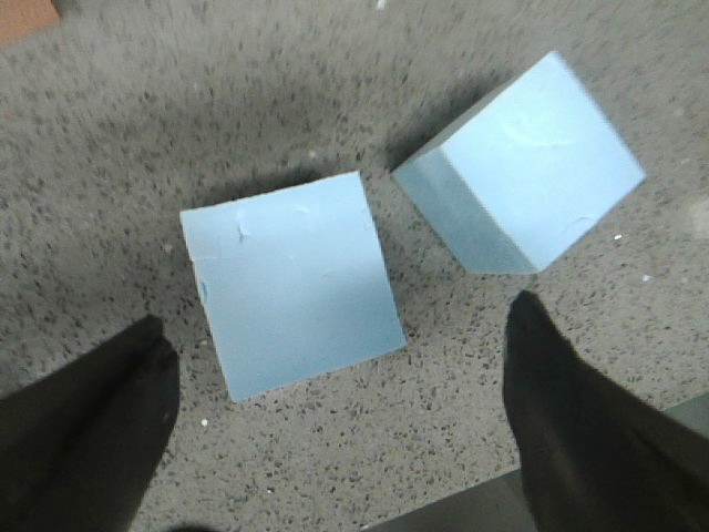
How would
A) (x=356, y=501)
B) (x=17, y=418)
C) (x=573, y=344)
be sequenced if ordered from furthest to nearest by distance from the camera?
(x=573, y=344), (x=356, y=501), (x=17, y=418)

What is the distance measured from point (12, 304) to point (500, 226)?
0.596 ft

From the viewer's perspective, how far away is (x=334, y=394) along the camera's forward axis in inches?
9.14

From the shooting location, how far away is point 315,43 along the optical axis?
238mm

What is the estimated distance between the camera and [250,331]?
0.167 meters

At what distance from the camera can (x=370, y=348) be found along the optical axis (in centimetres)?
17.6

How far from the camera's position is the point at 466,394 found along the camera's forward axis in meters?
0.247

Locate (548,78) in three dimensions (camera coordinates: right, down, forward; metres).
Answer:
(0.070, -0.059, 0.198)

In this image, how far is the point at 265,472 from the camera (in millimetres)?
224

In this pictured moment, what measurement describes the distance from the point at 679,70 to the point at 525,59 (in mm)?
88

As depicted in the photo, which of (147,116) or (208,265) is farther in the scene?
(147,116)

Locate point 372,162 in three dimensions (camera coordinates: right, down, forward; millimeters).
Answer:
(8, -35, 241)

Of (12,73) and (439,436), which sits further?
(439,436)

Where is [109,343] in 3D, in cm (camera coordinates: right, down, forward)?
(-4.1, 1.7, 9.0)

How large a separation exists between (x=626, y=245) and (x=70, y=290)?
251 millimetres

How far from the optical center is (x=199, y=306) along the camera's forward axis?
0.221 meters

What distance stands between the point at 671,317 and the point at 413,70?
6.97 inches

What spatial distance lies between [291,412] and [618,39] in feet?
0.786

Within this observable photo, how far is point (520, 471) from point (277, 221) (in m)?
0.164

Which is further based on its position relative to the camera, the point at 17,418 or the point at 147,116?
the point at 147,116

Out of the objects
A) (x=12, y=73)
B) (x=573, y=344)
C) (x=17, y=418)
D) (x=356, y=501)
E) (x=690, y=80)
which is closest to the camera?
(x=17, y=418)

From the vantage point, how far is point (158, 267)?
217 mm

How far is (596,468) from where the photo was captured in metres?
0.078
